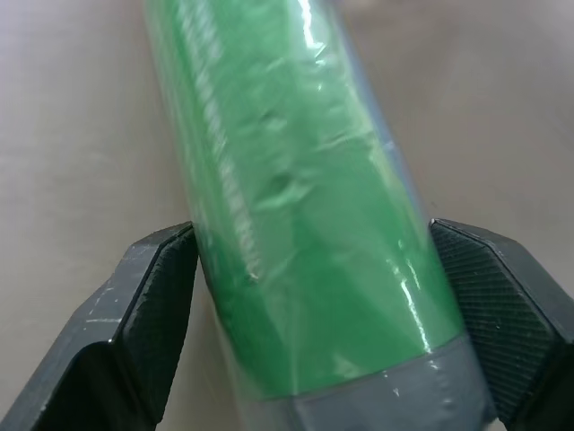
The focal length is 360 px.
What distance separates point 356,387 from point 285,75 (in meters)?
0.063

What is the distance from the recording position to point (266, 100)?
0.243ft

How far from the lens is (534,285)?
0.064 metres

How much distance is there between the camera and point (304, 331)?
64mm

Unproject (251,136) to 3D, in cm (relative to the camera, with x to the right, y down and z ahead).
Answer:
(-0.7, -1.7, 7.3)

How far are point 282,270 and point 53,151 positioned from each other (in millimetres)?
88

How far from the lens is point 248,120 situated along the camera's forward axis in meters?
0.074

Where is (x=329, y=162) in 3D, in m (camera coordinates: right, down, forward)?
(0.008, -0.011, 0.071)

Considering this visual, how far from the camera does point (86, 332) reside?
57mm

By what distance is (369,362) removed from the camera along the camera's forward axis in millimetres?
62

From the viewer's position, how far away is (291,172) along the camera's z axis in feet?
0.229

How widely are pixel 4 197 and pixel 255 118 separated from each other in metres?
0.079

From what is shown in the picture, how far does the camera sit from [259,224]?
7.0 cm

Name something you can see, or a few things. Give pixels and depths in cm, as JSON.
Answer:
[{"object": "can", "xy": [304, 225], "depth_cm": 6.8}]

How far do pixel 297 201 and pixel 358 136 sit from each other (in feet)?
0.065
